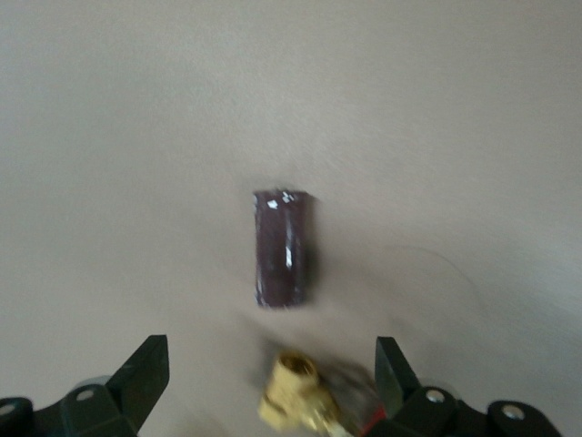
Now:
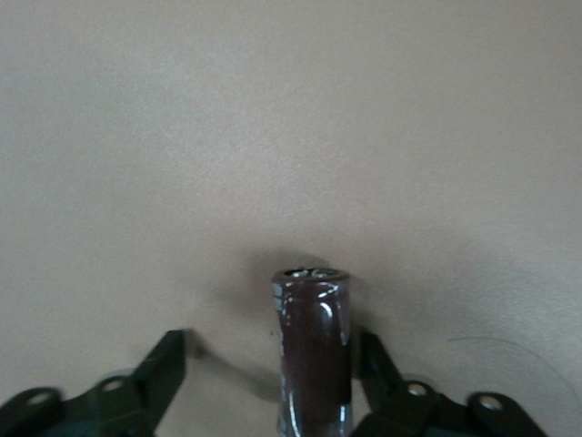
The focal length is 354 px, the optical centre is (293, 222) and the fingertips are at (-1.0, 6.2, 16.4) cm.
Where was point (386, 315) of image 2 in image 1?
[339, 227]
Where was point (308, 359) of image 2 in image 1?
[272, 246]
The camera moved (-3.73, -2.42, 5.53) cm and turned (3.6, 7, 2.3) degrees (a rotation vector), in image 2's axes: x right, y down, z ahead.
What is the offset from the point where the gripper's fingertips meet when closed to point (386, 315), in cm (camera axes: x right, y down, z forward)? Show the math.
Same point in image 1: (339, 227)
Lens distortion: small
With the camera's turn undone = (339, 227) rotated by (-3.6, -7, -2.3) degrees = (296, 248)
Parallax in x = 296 - 386 = -90 px
Pixels from centre = 296 - 293 = 3 px
Depth = (focal length * move right - pixels from centre * move ahead) / parallax = (354 * (-3.73) - 3 * 5.53) / (-90) = (-1320.42 - 16.59) / (-90) = -1337.01 / (-90) = 14.9 cm
Right of the camera = (x - centre x) * depth / focal length = (386 - 293) * 14.9 / 354 = 3.9 cm
Down from the camera = (y - centre y) * depth / focal length = (315 - 222) * 14.9 / 354 = 3.9 cm
From the fingertips = (right, down, depth) - fingertips = (3.9, 3.9, 14.9) - (-1.0, 6.2, 16.4) = (4.9, -2.3, -1.5) cm
Between the fingers? no
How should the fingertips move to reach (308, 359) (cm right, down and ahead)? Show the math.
Same point in image 1: (272, 246)
Lens distortion: small
With the camera's turn undone = (272, 246) rotated by (-3.6, -7, -2.3) degrees = (229, 271)
Parallax in y = 271 - 359 = -88 px
Pixels from centre = 271 - 222 = 49 px
Depth = (focal length * move down - pixels from centre * move ahead) / parallax = (354 * (-2.42) - 49 * 5.53) / (-88) = (-856.68 - 270.97) / (-88) = -1127.65 / (-88) = 12.8 cm
Right of the camera = (x - centre x) * depth / focal length = (308 - 293) * 12.8 / 354 = 0.5 cm
Down from the camera = (y - centre y) * depth / focal length = (359 - 222) * 12.8 / 354 = 5.0 cm
From the fingertips = (right, down, depth) - fingertips = (0.5, 5.0, 12.8) - (-1.0, 6.2, 16.4) = (1.5, -1.2, -3.6) cm
Between the fingers? maybe
